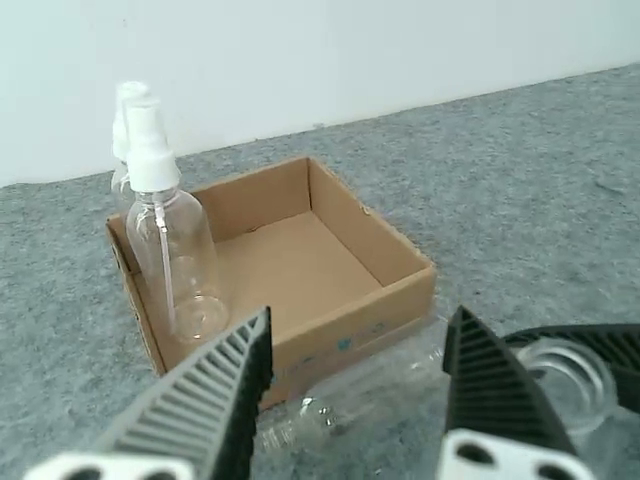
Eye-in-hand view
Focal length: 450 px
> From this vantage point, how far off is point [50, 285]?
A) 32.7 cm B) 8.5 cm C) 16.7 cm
A) 32.7 cm
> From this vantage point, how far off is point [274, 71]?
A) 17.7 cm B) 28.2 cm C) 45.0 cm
C) 45.0 cm
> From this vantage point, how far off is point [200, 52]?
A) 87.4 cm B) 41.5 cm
B) 41.5 cm
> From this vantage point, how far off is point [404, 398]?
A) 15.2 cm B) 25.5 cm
B) 25.5 cm
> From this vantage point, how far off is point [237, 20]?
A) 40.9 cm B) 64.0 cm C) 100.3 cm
A) 40.9 cm
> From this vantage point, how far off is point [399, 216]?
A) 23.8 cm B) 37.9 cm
B) 37.9 cm
